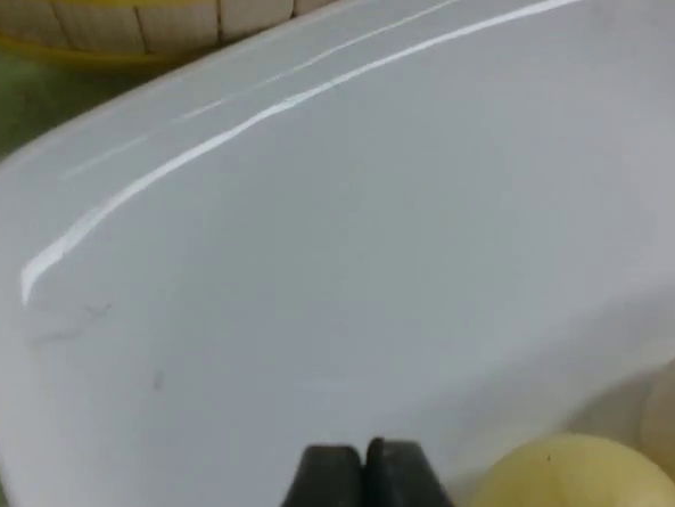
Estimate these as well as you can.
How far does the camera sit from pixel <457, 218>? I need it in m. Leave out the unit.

0.273

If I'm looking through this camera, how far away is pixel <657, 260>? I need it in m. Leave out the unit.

0.278

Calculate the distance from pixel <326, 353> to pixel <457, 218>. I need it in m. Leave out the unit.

0.050

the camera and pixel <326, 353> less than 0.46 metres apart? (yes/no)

yes

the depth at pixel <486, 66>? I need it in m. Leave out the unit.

0.276

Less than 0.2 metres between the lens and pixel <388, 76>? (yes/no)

no

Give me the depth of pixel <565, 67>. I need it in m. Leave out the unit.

0.279

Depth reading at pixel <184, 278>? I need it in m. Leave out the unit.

0.262

